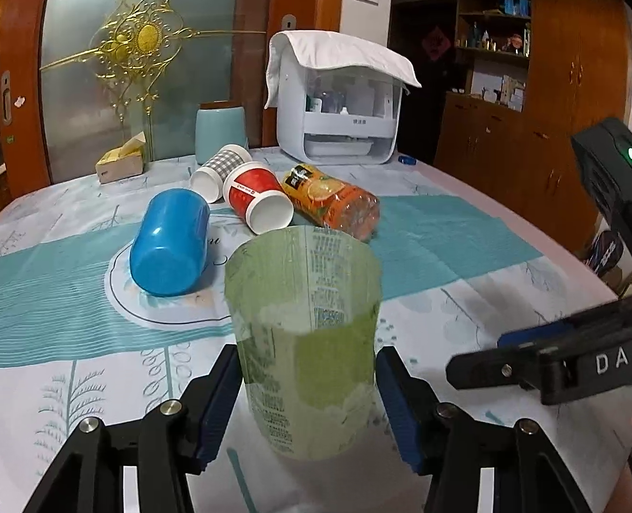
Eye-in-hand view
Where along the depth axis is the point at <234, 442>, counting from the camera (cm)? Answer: About 13.4cm.
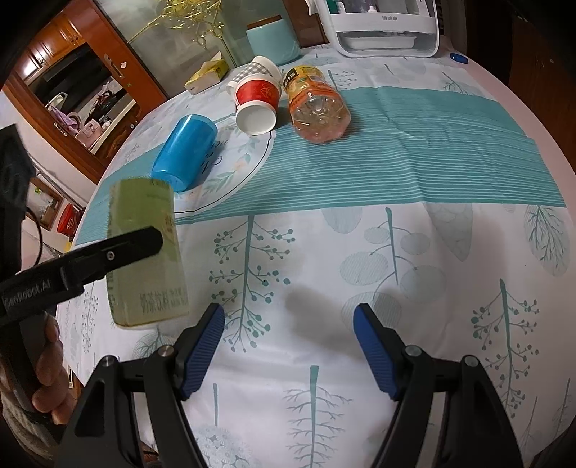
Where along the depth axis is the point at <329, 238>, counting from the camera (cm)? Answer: About 17.9cm.
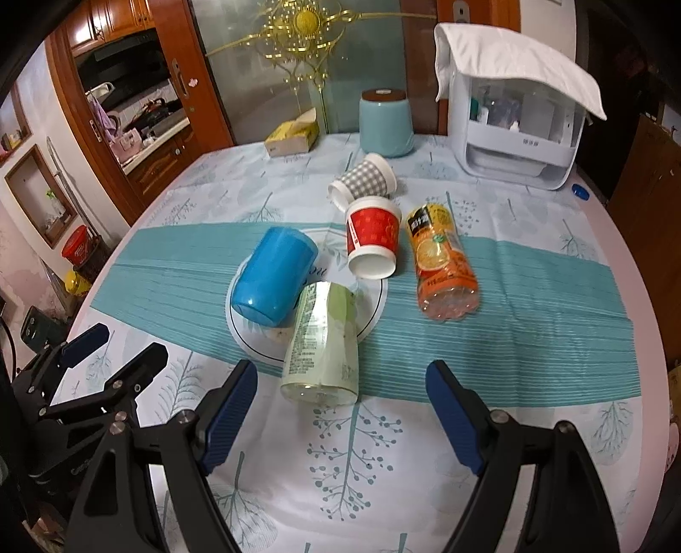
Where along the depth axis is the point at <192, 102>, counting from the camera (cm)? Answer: About 54.3cm.
